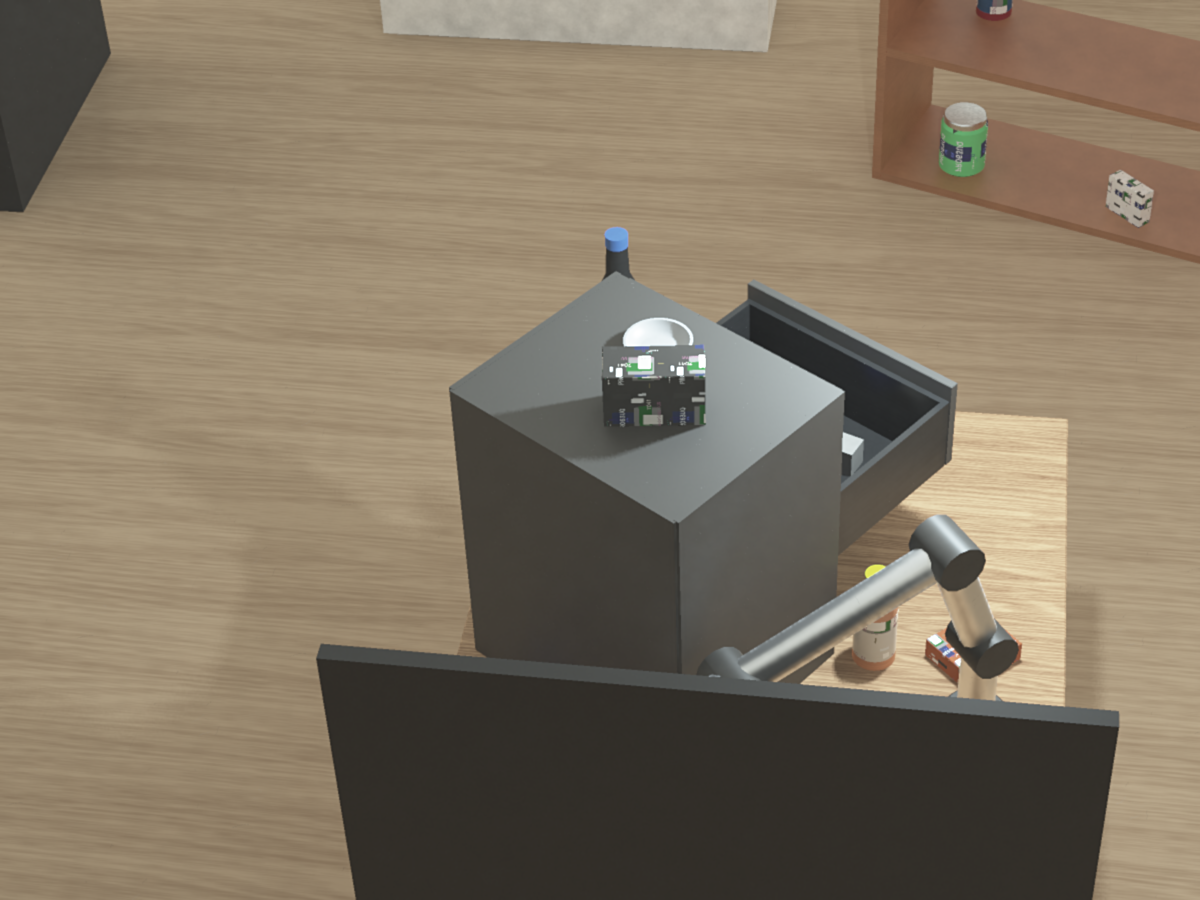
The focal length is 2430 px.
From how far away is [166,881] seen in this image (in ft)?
11.576

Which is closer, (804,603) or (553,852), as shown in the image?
(553,852)

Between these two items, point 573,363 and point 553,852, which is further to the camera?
point 573,363

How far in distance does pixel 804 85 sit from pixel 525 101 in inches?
22.81

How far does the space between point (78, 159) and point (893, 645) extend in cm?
257.3

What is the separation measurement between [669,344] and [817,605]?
0.373 metres

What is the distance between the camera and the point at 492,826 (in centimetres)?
247.4

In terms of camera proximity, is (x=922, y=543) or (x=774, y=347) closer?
(x=922, y=543)

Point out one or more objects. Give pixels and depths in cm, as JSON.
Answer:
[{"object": "box", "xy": [653, 385], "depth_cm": 263.3}]

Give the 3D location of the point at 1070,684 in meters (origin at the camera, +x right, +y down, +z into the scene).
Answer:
(0.727, 0.362, 3.753)

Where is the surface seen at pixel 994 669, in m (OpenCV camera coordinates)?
(0.450, 0.250, 2.770)

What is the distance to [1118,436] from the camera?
13.712 feet

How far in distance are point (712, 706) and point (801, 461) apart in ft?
1.544

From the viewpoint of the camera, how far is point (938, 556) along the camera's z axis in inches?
103.20

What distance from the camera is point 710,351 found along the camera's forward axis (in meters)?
2.765

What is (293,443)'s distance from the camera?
424.5 centimetres

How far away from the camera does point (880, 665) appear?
2952mm

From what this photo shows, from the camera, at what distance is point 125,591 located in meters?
3.983
